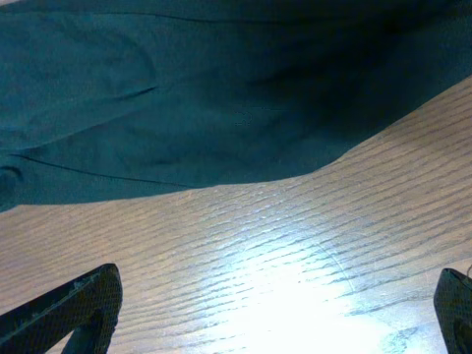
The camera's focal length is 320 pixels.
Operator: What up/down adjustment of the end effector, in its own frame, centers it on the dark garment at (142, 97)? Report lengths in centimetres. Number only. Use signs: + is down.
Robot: -3.0
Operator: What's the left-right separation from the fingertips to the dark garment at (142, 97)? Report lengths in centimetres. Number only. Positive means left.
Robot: 9.2
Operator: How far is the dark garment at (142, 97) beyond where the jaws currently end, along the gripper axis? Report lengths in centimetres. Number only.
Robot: 14.2
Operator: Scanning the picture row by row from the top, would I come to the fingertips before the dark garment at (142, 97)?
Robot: no
